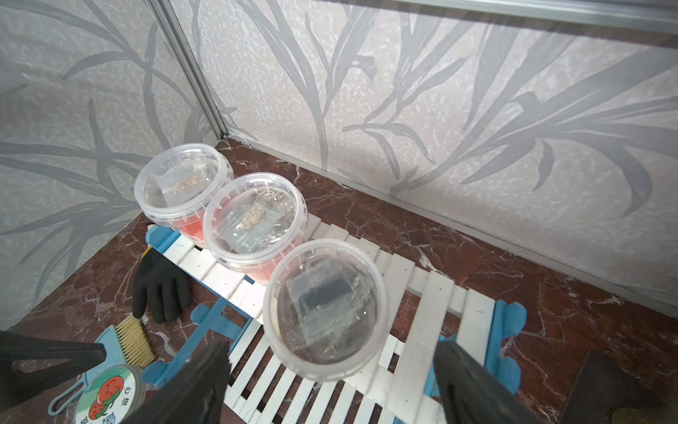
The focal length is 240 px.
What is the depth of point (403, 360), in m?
0.169
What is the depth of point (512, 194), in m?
0.459
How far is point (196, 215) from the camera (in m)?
0.173
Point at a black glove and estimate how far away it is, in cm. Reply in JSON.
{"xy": [161, 280], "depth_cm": 48.0}
